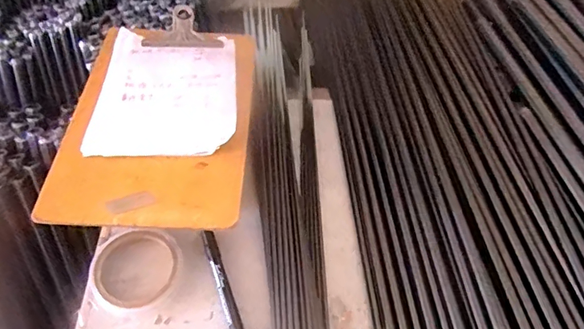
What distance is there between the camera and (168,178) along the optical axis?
0.452 m

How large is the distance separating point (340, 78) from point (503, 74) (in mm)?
244

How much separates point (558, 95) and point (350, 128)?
0.300 metres

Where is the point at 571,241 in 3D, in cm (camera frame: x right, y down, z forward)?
(32.5, 9.0, 53.0)

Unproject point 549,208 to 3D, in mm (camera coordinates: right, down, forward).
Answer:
(313, 53, 554)

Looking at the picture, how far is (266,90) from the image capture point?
61.2 centimetres

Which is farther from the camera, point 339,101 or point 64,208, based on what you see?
point 339,101

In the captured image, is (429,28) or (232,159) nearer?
(232,159)

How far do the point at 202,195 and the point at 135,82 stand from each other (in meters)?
0.172

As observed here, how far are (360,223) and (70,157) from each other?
333 mm

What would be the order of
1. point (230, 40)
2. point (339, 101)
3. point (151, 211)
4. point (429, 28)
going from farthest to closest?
point (429, 28)
point (339, 101)
point (230, 40)
point (151, 211)

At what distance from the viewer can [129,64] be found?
21.27 inches

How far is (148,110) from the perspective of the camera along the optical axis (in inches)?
19.84

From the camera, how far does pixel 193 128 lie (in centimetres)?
48.9

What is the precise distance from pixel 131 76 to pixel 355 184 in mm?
302

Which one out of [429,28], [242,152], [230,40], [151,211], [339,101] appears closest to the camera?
[151,211]

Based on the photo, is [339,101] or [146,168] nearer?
[146,168]

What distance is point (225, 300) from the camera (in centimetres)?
48.6

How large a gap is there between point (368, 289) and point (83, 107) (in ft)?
1.233

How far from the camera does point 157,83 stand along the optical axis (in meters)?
0.525

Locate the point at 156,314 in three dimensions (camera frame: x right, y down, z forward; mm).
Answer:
(-144, 159, 484)

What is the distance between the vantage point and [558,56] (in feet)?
2.206

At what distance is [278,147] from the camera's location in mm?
580
